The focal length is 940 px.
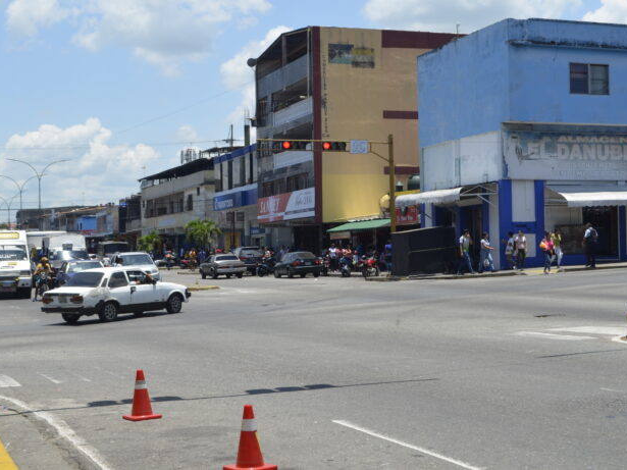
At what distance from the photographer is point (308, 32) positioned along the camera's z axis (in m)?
61.6

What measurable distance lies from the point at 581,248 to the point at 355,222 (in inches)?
688

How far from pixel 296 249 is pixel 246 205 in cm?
1253

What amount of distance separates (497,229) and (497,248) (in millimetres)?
837

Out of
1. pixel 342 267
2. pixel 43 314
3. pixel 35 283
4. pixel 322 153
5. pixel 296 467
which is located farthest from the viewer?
pixel 322 153

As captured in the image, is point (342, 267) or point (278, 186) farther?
point (278, 186)

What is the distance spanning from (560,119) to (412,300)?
59.8 ft

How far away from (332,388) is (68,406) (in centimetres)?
308

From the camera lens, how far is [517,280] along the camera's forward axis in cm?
3397

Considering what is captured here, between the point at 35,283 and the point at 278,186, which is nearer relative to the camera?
the point at 35,283

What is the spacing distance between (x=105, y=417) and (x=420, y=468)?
4.05 metres

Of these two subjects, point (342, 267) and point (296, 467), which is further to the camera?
point (342, 267)

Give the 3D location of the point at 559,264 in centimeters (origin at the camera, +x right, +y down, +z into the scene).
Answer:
(1029, 124, 3944)

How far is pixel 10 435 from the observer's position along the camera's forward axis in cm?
881

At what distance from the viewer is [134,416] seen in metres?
9.37

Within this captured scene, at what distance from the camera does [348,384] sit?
455 inches

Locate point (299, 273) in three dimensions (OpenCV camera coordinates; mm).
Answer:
(-747, 2026, 49057)

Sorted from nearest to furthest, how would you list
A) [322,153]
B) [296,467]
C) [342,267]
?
[296,467], [342,267], [322,153]

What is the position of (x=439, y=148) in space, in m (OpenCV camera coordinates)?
(6.37, -4.37, 47.40)

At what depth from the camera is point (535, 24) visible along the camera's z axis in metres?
42.0

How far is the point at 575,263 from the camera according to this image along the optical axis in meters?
42.8

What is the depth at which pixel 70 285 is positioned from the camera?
83.0ft

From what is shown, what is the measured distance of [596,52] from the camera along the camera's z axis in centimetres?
4326
